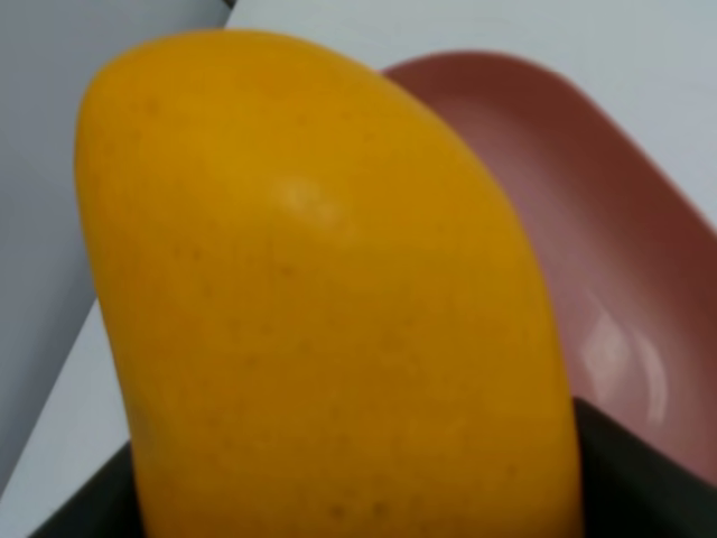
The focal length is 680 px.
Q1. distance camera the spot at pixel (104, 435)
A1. Roughly 8.5 inches.

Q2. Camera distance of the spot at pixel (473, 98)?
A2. Roughly 7.5 inches.

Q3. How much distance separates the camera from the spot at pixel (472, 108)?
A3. Roughly 7.6 inches.

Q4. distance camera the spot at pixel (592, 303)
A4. Roughly 6.8 inches.

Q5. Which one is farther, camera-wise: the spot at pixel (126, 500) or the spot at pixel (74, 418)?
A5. The spot at pixel (74, 418).

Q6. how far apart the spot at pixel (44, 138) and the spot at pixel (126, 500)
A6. Roughly 7.9 inches.

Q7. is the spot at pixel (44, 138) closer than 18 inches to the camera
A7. Yep.

